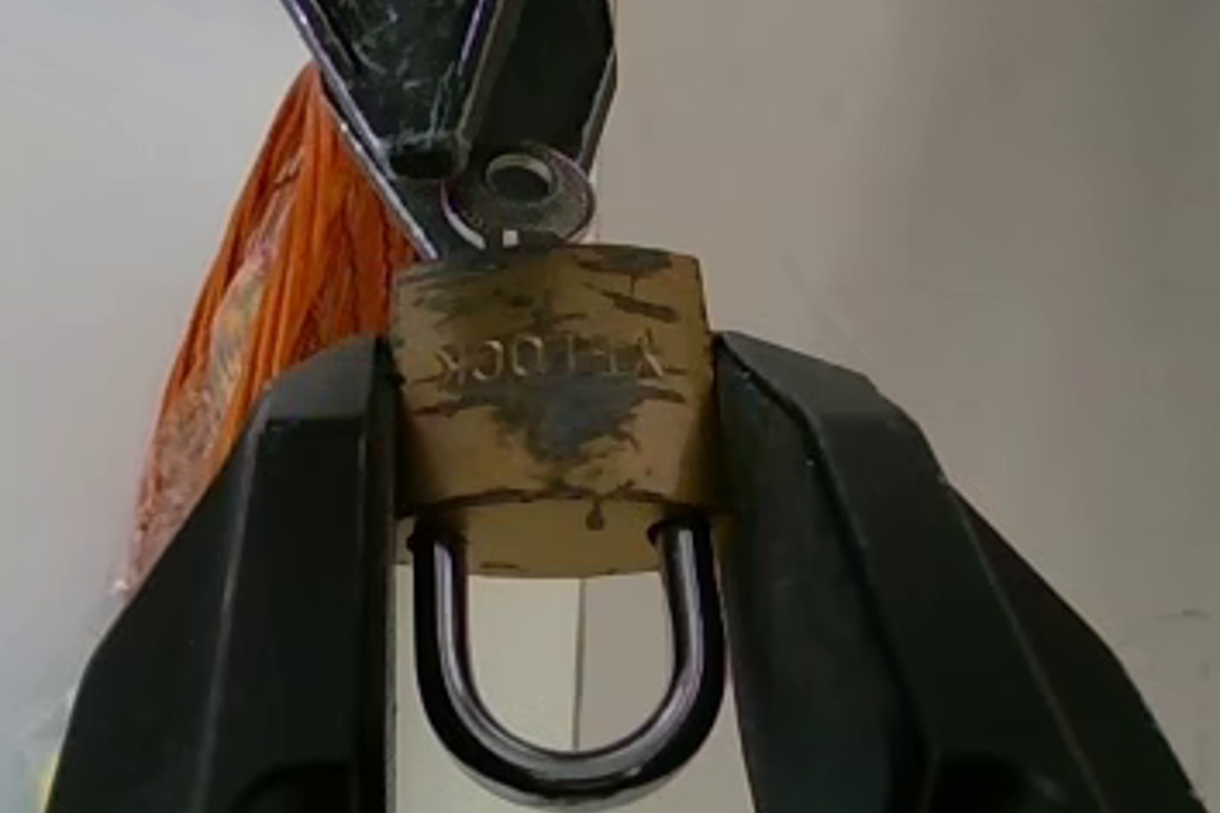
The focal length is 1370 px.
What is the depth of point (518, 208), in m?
0.100
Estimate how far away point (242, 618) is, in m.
0.068
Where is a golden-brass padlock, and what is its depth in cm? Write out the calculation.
Position in the image: (556, 363)
Opposite edges: (549, 246), (560, 576)
Size in pixels = √((560 − 549)² + (576 − 246)²) = 330 px
True size ≈ 2.4 cm
Depth = focal length × true size ÷ size in pixels = 1370 × 2.4 ÷ 330 = 10.0 cm
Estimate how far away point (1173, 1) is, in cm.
22.2
